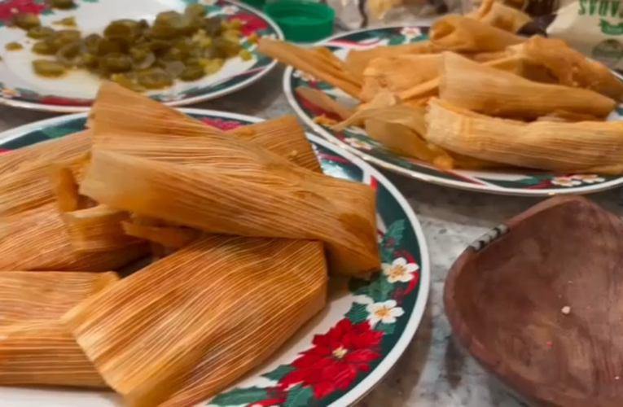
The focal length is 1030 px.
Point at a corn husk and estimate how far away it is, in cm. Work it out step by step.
Position in the image: (242, 204)
Edges: (88, 175), (371, 229)
Apparent size = sqrt((371 - 88)^2 + (229 - 175)^2) = 288 px
Real size: about 14.5 cm
Depth = focal length * real size / apparent size = 1030 * 14.5 / 288 = 51.9 cm
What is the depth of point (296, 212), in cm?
53.0
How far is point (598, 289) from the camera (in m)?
0.58
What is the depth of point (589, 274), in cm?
58.3
